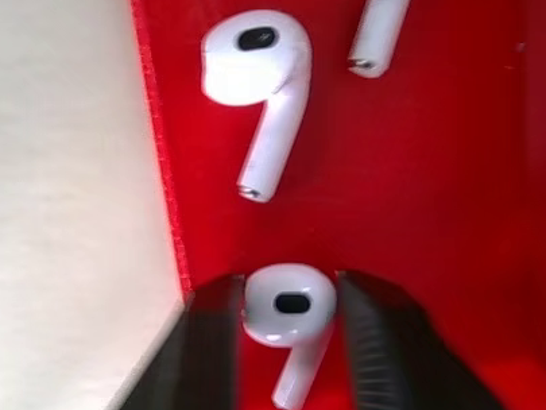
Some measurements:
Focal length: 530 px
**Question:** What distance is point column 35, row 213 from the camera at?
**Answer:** 4.7 inches

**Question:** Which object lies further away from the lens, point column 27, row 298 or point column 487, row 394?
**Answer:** point column 27, row 298

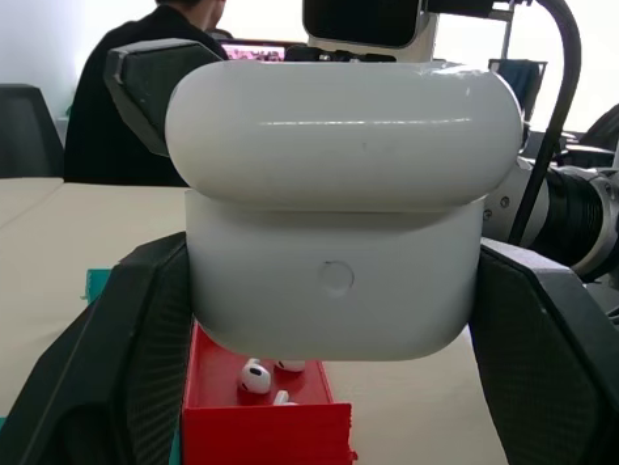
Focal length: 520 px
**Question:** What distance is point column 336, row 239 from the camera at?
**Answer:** 3.3 inches

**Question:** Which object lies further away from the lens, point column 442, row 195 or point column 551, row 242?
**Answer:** point column 551, row 242

